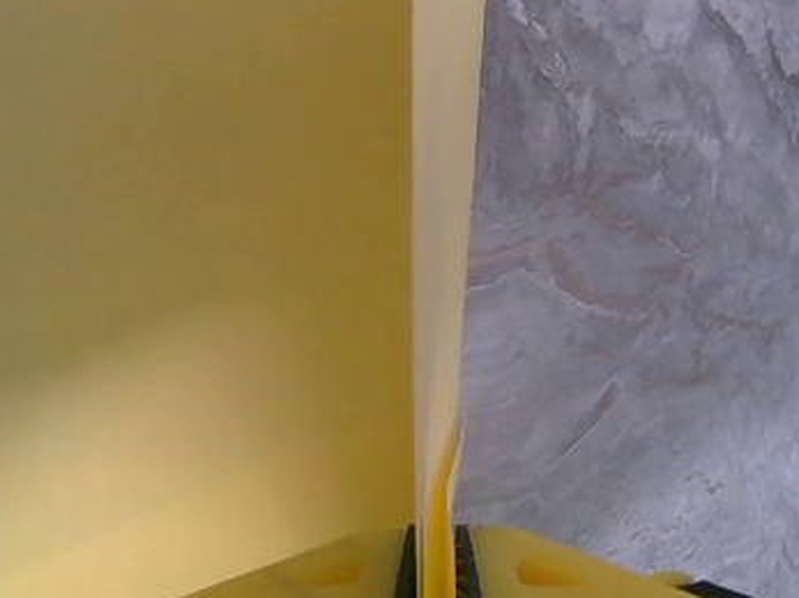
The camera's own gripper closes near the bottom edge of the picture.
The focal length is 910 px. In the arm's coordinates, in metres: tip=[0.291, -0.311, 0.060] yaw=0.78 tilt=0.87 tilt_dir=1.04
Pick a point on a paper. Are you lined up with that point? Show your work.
Paper: pixel (150, 143)
Going straight down, the gripper lands at: (193, 446)
Gap right in the image ≈ -0.002 m
Gap up in the image ≈ 0.042 m
Image right, in the arm's axes = (cos(yaw), sin(yaw)) = (cos(0.78), sin(0.78)) = (0.711, 0.703)
Image up, in the arm's axes = (-sin(yaw), cos(yaw)) = (-0.703, 0.711)
Move = gap right · image right + gap up · image up = -0.002 · (0.711, 0.703) + 0.042 · (-0.703, 0.711) = (-0.031, 0.028) m
New position = tip + move = (0.291, -0.311) + (-0.031, 0.028) = (0.260, -0.283) m
Distance to move = √((-0.031)² + 0.028²) = 0.042 m
Lined up (within 0.02 m)? 0.042 ≥ 0.02, so no
